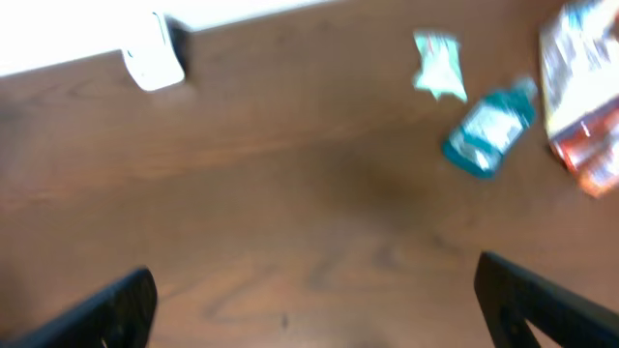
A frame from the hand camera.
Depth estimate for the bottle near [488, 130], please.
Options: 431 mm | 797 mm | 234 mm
431 mm
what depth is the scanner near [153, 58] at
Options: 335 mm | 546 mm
546 mm
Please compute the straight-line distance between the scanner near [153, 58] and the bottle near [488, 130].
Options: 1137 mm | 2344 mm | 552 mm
552 mm
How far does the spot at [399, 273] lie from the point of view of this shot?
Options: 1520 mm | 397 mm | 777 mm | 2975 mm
397 mm
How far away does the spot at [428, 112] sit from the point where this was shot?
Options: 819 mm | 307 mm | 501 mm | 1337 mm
501 mm
